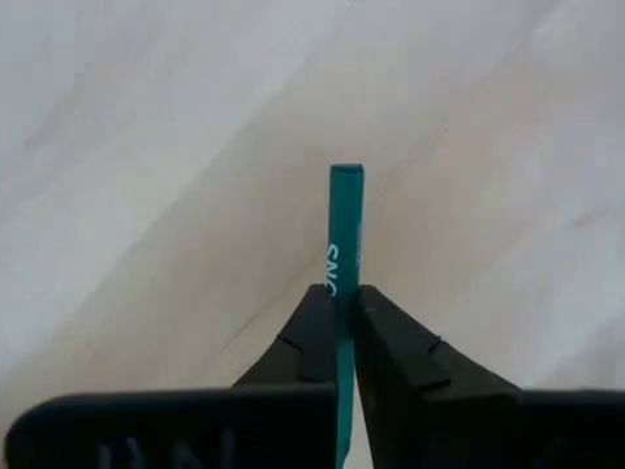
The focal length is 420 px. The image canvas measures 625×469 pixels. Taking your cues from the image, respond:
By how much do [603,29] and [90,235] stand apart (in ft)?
0.61

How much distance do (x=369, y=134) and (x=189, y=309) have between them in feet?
0.28

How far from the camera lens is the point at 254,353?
0.494ft

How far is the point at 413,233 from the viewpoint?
0.481ft

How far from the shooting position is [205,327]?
14.9cm

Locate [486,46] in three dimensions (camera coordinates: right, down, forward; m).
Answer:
(0.057, -0.062, 0.139)

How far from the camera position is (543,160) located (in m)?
0.14

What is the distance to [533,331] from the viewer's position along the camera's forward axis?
15.3 centimetres

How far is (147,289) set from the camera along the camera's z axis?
14.6 cm

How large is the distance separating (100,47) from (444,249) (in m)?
0.13

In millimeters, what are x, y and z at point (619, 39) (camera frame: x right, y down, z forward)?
(102, -65, 140)

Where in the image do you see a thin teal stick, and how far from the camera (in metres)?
(345, 228), 0.100 metres

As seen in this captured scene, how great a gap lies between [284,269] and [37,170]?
0.09m

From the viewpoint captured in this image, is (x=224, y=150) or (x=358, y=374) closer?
(x=358, y=374)

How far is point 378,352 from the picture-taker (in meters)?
0.08

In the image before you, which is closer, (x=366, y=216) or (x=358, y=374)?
(x=358, y=374)

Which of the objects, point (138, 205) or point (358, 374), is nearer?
point (358, 374)

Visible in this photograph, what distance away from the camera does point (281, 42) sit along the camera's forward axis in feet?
0.45
